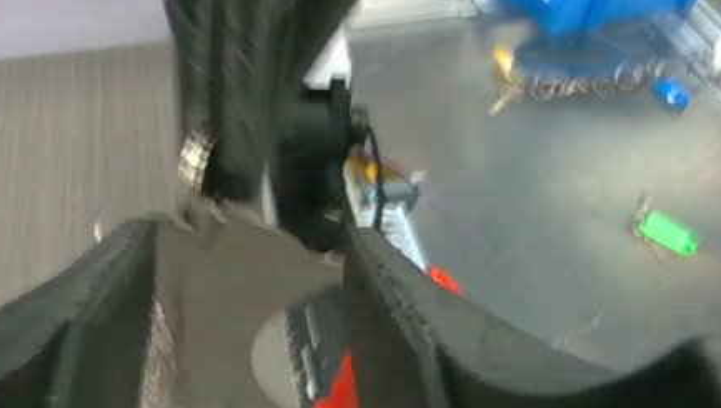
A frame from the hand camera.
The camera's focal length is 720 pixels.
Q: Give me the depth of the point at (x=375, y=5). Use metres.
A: roughly 0.884 metres
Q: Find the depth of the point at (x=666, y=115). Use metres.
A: roughly 0.793 metres
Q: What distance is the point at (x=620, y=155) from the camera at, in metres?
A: roughly 0.749 metres
